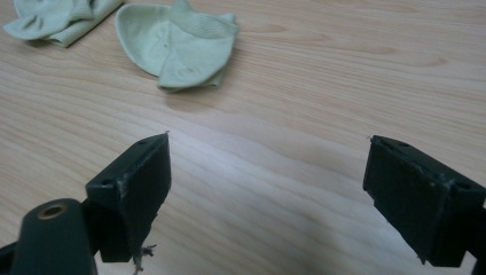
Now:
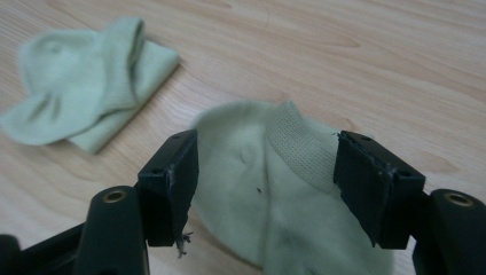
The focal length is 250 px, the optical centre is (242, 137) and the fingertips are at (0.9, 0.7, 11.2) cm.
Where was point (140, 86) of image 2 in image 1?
[96, 9]
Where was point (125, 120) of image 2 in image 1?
[87, 29]
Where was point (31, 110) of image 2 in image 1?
[24, 23]
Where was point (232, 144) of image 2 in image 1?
[153, 30]
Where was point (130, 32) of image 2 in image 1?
out of view
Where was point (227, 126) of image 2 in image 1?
[149, 20]
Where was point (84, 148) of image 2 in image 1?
[59, 40]
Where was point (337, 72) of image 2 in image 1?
out of view
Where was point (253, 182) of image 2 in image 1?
[163, 43]
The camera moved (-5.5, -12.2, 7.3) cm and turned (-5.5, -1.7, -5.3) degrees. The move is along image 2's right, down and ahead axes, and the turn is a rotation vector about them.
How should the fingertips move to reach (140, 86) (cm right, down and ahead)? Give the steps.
Same point in image 1: (96, 9)
Lens distortion: small
With the camera's turn undone = (96, 9) rotated by (5.5, 1.7, 5.3) degrees = (112, -34)
Shift in y = -34 - 86 = -120 px
Pixels from centre = -34 - 137 = -171 px
Depth = (focal length × move down - pixels from centre × move ahead) / shift = (250 × (-12.2) - (-171) × 7.3) / (-120) = (-3050 - (-1248.3)) / (-120) = -1801.7 / (-120) = 15.0 cm
Right of the camera = (x - centre x) × depth / focal length = (140 - 242) × 15.0 / 250 = -6.1 cm
Down from the camera = (y - centre y) × depth / focal length = (86 - 137) × 15.0 / 250 = -3.1 cm
Offset = (right, down, depth) - fingertips = (-6.1, -3.1, 15.0) - (0.9, 0.7, 11.2) = (-7.0, -3.8, 3.8) cm
Between the fingers? no
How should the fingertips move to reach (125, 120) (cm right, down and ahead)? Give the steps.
Same point in image 1: (87, 29)
Lens distortion: small
With the camera's turn undone = (87, 29) rotated by (5.5, 1.7, 5.3) degrees = (102, -13)
Shift in y = -13 - 120 = -133 px
Pixels from centre = -13 - 137 = -150 px
Depth = (focal length × move down - pixels from centre × move ahead) / shift = (250 × (-12.2) - (-150) × 7.3) / (-133) = (-3050 - (-1095)) / (-133) = -1955 / (-133) = 14.7 cm
Right of the camera = (x - centre x) × depth / focal length = (125 - 242) × 14.7 / 250 = -6.9 cm
Down from the camera = (y - centre y) × depth / focal length = (120 - 137) × 14.7 / 250 = -1.0 cm
Offset = (right, down, depth) - fingertips = (-6.9, -1.0, 14.7) - (0.9, 0.7, 11.2) = (-7.8, -1.7, 3.5) cm
Between the fingers? no
